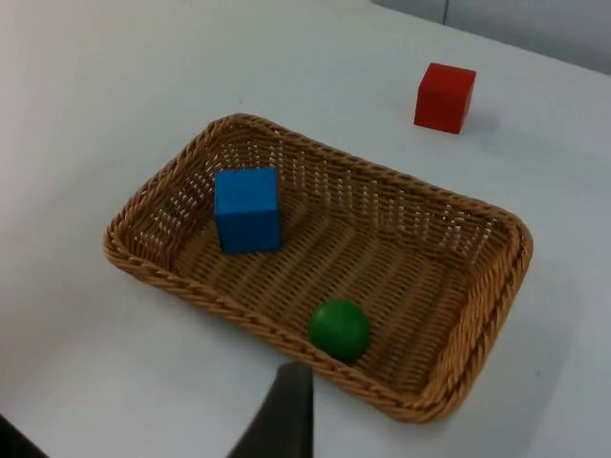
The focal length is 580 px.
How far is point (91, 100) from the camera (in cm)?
66.1
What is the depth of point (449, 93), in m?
0.584
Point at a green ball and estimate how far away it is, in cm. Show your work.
Pixel: (339, 327)
Edges: (314, 310), (368, 346)
Size in the image = √((368 − 314)² + (346 − 310)²) = 65 px
True size ≈ 4.6 cm
Depth = focal length × true size ÷ size in the image = 580 × 4.6 ÷ 65 = 41.0 cm
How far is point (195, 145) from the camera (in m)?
0.513
